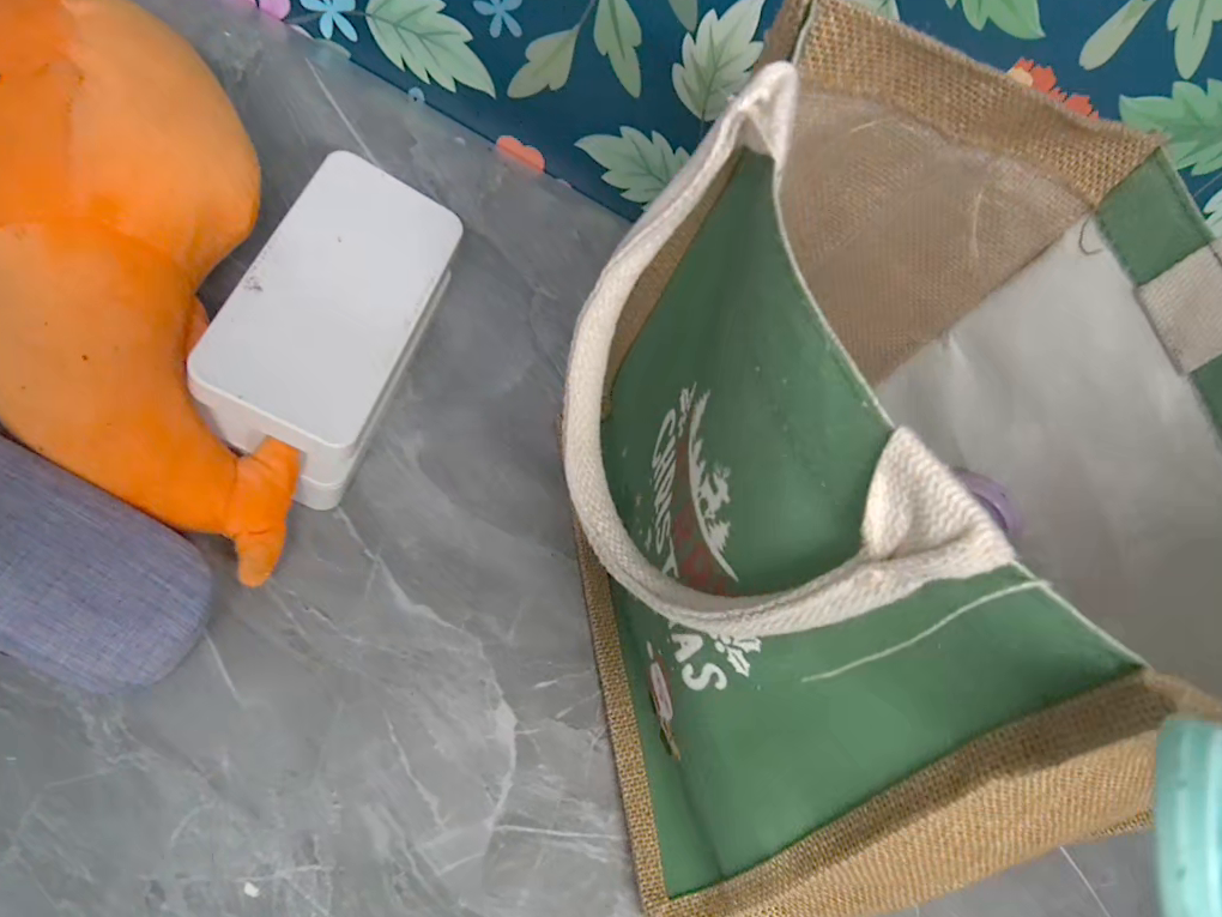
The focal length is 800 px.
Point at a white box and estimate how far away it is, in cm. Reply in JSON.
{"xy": [296, 365], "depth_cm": 32.6}
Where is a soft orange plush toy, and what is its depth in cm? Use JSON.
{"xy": [48, 120], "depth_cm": 28.0}
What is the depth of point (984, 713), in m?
0.201
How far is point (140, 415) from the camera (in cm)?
29.6
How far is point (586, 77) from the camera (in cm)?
47.5
